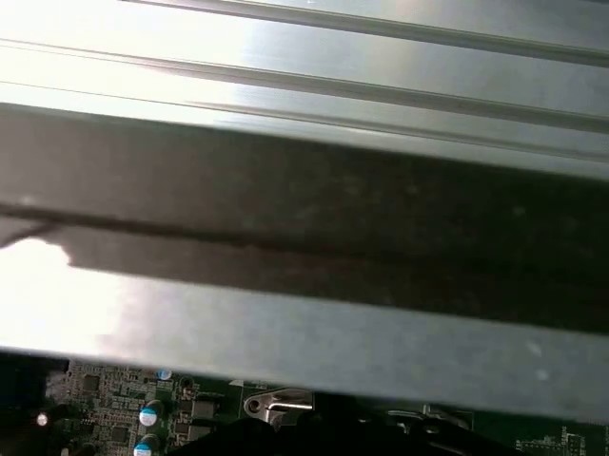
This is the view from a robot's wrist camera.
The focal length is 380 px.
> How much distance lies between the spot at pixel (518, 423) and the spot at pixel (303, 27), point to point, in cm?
22.7 cm
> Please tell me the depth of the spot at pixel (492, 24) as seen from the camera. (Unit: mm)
206 mm
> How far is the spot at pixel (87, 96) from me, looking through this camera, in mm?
201 mm
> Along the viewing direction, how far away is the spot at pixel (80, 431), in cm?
16.7 cm
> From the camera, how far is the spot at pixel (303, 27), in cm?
20.5 cm
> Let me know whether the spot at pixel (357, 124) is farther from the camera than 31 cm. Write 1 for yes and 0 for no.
0
